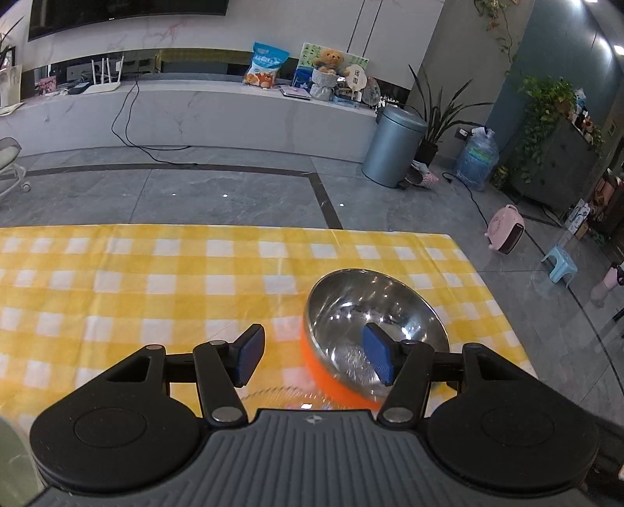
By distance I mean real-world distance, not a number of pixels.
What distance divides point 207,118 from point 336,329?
1332 mm

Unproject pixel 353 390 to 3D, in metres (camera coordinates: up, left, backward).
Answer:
(-0.081, -0.026, -0.168)

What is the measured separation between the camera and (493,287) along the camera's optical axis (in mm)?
1117

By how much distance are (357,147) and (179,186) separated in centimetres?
95.2

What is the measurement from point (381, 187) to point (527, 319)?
3.214ft

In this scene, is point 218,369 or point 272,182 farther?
point 272,182

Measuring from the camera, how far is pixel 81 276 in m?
0.239

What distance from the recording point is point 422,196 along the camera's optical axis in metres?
1.518

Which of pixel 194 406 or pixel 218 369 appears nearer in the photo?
pixel 218 369

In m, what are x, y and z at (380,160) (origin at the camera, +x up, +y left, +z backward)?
(0.509, -0.348, -1.408)

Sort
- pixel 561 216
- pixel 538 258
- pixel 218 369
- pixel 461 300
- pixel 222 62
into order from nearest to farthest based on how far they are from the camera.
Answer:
pixel 218 369
pixel 461 300
pixel 222 62
pixel 538 258
pixel 561 216

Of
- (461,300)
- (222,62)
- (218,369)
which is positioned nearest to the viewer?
(218,369)

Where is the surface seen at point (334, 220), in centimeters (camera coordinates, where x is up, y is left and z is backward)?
(15.7, -8.8, -113.8)

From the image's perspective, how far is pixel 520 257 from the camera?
4.571 feet

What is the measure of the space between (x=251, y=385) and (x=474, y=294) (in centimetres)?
33.7

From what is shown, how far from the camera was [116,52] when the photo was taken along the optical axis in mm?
967

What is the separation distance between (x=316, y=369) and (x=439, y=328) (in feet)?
0.385

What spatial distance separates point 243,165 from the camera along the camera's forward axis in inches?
49.80

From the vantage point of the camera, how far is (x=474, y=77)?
1481 mm

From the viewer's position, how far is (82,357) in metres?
0.185

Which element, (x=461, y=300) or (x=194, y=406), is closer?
(x=194, y=406)

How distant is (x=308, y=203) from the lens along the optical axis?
1.173 meters

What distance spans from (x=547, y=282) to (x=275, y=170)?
1.665 m
